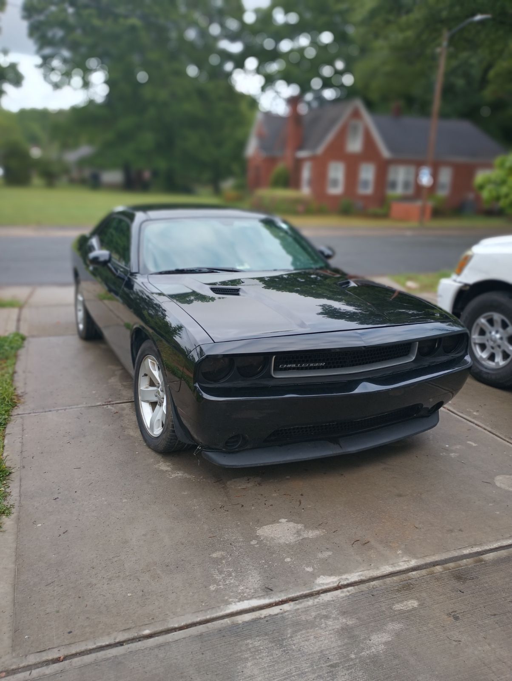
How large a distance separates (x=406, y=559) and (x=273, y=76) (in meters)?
45.8

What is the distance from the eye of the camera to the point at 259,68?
47969 millimetres

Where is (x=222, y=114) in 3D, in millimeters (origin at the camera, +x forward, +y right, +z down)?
(55281, -3011, -20330)

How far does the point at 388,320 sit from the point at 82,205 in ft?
114

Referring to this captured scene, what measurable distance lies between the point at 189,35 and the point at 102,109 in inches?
389

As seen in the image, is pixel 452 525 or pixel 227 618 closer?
pixel 227 618

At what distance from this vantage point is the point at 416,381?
3.61m

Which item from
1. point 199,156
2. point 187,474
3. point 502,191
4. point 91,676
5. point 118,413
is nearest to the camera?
point 91,676

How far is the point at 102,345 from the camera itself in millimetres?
6473

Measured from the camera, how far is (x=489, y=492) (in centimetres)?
360

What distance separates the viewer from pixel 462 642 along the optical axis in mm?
2443

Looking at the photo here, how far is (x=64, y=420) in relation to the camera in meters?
4.46

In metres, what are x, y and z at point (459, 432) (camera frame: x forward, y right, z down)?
(4.43, 1.47, 0.67)

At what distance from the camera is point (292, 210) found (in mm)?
31984

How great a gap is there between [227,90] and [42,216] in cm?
3382

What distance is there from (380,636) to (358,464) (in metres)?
1.49

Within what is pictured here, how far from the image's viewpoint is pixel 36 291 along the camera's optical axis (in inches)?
381

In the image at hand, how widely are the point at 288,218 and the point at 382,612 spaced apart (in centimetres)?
2759

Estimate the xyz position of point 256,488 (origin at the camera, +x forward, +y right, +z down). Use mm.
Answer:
(3578, 4, 864)

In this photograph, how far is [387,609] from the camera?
2.61m

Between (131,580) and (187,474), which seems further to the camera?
(187,474)

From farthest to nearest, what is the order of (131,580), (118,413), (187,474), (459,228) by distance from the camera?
(459,228)
(118,413)
(187,474)
(131,580)
